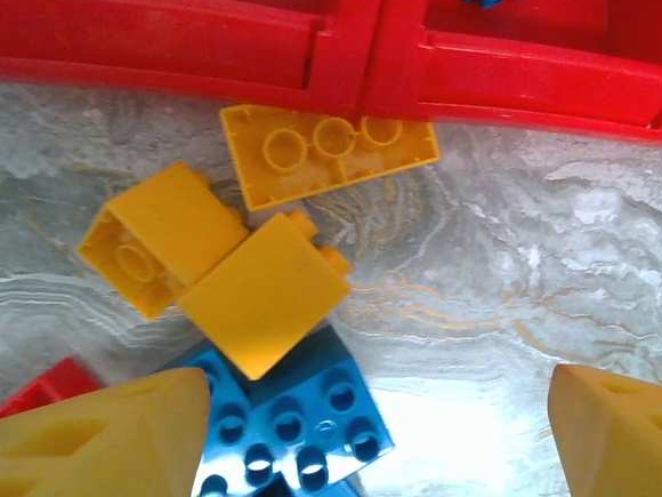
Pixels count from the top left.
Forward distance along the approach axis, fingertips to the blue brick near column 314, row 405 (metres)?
Close to 0.028 m.
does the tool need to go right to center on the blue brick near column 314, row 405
no
